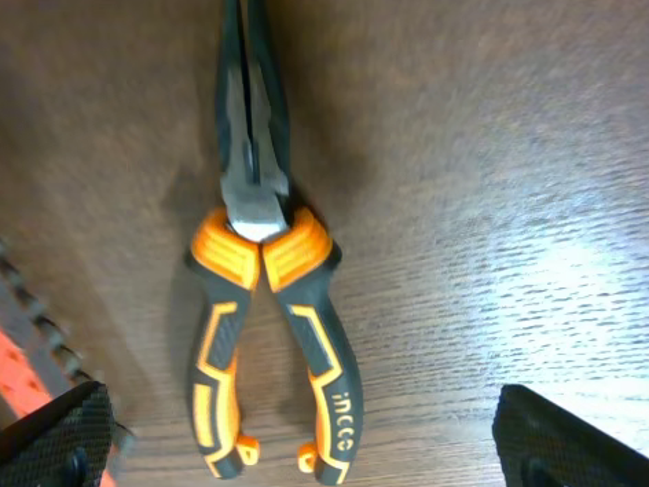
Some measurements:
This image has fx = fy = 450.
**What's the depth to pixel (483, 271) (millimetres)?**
about 140 millimetres

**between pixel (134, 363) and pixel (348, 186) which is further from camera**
pixel (134, 363)

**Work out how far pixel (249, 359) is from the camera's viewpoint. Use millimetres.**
about 160 millimetres

